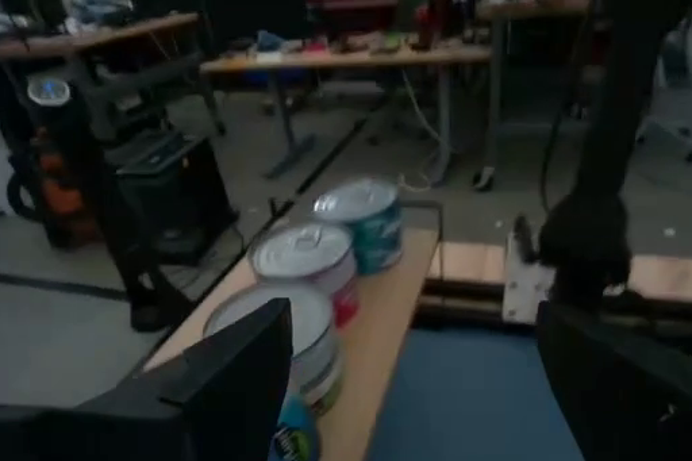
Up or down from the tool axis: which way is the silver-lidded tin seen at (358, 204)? down
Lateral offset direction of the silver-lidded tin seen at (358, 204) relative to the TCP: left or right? left
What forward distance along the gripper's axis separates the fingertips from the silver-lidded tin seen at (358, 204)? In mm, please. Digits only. 288
